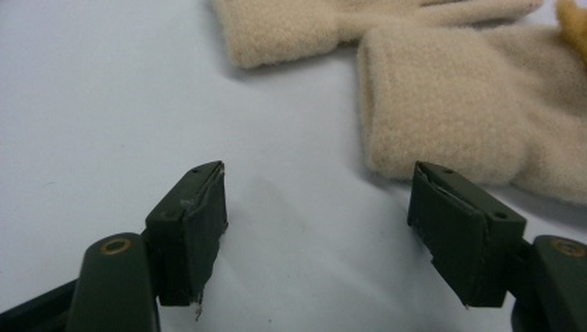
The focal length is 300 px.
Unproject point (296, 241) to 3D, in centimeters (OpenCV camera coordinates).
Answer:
(0.1, 2.6, 10.5)

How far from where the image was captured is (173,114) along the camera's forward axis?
0.432 feet

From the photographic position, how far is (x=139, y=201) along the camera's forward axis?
112mm

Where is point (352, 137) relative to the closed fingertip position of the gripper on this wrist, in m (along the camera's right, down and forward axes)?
(0.016, -0.018, 0.013)

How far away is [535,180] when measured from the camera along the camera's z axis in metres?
0.110

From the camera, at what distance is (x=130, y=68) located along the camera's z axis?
146 mm

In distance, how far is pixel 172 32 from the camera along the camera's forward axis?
15.9 centimetres

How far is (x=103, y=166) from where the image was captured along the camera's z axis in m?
0.119

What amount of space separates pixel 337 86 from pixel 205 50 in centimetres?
6.9

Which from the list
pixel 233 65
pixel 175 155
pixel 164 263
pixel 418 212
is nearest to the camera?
pixel 164 263

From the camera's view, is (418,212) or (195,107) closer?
(418,212)

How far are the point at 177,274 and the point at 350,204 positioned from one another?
2.59 inches

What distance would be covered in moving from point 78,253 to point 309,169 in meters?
0.087

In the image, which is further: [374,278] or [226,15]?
[226,15]

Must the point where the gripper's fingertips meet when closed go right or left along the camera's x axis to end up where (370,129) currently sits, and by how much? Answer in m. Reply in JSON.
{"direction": "right", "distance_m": 0.021}

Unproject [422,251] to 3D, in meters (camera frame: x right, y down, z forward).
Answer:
(0.045, 0.030, 0.104)

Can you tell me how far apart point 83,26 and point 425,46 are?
6.86 inches

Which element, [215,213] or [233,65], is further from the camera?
[233,65]

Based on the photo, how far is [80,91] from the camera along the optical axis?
5.45 inches

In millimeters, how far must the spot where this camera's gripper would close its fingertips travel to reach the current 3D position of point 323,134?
24

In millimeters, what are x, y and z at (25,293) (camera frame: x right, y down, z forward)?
(-86, 41, 96)

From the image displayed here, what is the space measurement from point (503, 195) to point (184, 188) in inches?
4.65

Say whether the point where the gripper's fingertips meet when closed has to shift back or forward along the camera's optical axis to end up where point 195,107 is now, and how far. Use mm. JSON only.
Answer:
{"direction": "forward", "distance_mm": 21}

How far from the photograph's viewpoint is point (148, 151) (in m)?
0.122

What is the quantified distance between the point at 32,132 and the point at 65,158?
2.3 centimetres

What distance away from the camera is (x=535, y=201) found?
0.117 meters

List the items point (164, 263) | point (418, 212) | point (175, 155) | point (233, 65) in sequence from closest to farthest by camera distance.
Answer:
point (164, 263) → point (418, 212) → point (175, 155) → point (233, 65)
